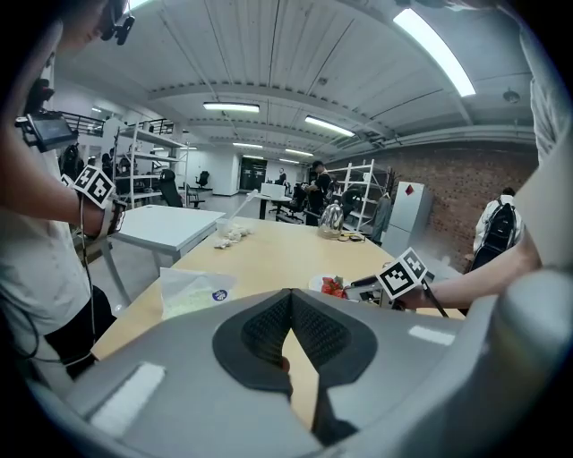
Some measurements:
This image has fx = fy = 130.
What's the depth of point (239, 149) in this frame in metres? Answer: about 4.7 m
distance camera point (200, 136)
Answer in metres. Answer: about 4.0 m
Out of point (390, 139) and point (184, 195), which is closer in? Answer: point (390, 139)
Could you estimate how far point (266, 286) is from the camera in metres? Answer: about 0.4 m
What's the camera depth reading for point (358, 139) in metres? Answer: about 3.0 m
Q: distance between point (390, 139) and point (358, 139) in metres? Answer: about 0.9 m
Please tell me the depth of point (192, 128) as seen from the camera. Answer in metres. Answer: about 3.4 m
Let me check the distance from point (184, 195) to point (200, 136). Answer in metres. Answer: about 2.6 m
